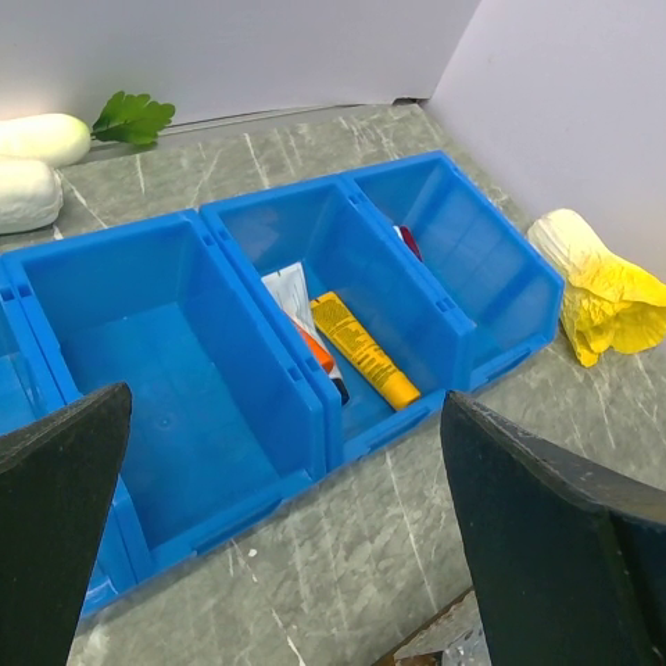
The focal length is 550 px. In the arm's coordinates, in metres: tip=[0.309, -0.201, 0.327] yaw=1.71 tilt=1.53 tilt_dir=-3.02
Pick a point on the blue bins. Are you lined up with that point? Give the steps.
Blue bins: pixel (183, 348)
Where the gripper would land if lowered straight down: (179, 611)
Error right in the image ≈ -0.029 m
Error up in the image ≈ 0.219 m
Image right, in the arm's axes = (cos(yaw), sin(yaw)) = (cos(1.71), sin(1.71)) = (-0.139, 0.990)
Image up, in the arm's axes = (-sin(yaw), cos(yaw)) = (-0.990, -0.139)
Move = error right · image right + error up · image up = -0.029 · (-0.139, 0.990) + 0.219 · (-0.990, -0.139) = (-0.213, -0.059) m
Goal = tip + move = (0.309, -0.201) + (-0.213, -0.059) = (0.096, -0.260) m
Distance to move = √((-0.213)² + (-0.059)²) = 0.221 m
Lined up (within 0.02 m)? 0.221 ≥ 0.02, so no
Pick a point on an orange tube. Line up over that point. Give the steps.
Orange tube: pixel (364, 350)
Where the gripper would land if lowered straight down: (179, 611)
Error right in the image ≈ 0.141 m
Error up in the image ≈ 0.237 m
Image right, in the arm's axes = (cos(yaw), sin(yaw)) = (cos(1.71), sin(1.71)) = (-0.139, 0.990)
Image up, in the arm's axes = (-sin(yaw), cos(yaw)) = (-0.990, -0.139)
Move = error right · image right + error up · image up = 0.141 · (-0.139, 0.990) + 0.237 · (-0.990, -0.139) = (-0.254, 0.107) m
Goal = tip + move = (0.309, -0.201) + (-0.254, 0.107) = (0.055, -0.094) m
Distance to move = √((-0.254)² + 0.107²) = 0.276 m
Already lined up (within 0.02 m)? 0.276 ≥ 0.02, so no
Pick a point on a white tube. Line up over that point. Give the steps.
White tube: pixel (292, 294)
Where the gripper would land if lowered straight down: (179, 611)
Error right in the image ≈ 0.066 m
Error up in the image ≈ 0.288 m
Image right, in the arm's axes = (cos(yaw), sin(yaw)) = (cos(1.71), sin(1.71)) = (-0.139, 0.990)
Image up, in the arm's axes = (-sin(yaw), cos(yaw)) = (-0.990, -0.139)
Move = error right · image right + error up · image up = 0.066 · (-0.139, 0.990) + 0.288 · (-0.990, -0.139) = (-0.294, 0.025) m
Goal = tip + move = (0.309, -0.201) + (-0.294, 0.025) = (0.015, -0.176) m
Distance to move = √((-0.294)² + 0.025²) = 0.295 m
Already lined up (within 0.02 m)? 0.295 ≥ 0.02, so no
